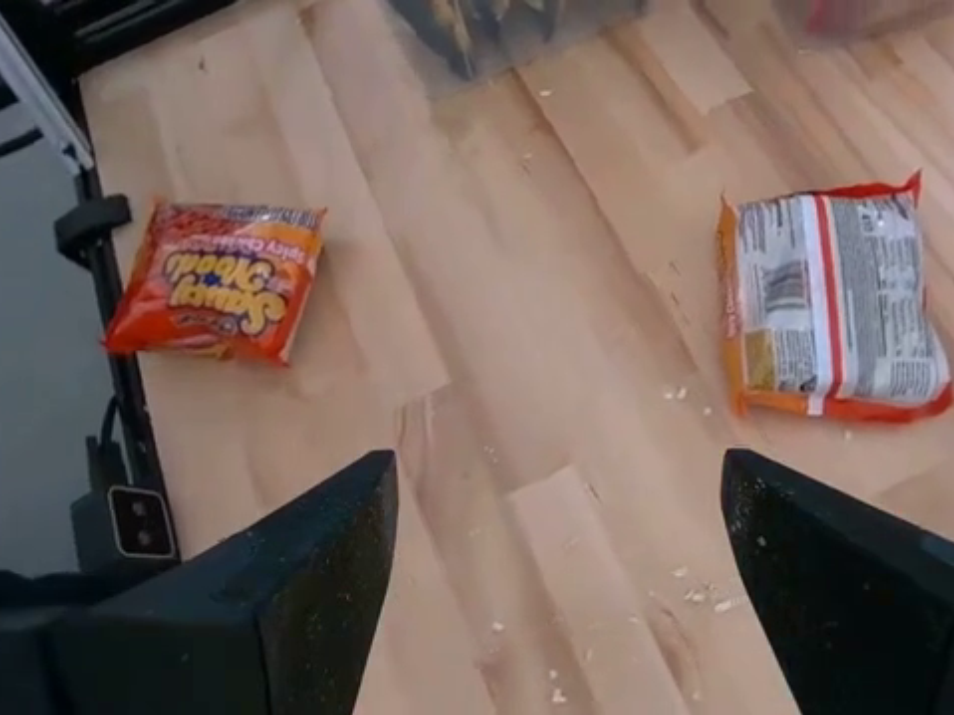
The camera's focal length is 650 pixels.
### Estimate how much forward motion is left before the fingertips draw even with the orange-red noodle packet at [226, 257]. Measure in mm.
It's 315 millimeters.

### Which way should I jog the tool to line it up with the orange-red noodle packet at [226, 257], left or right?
Left!

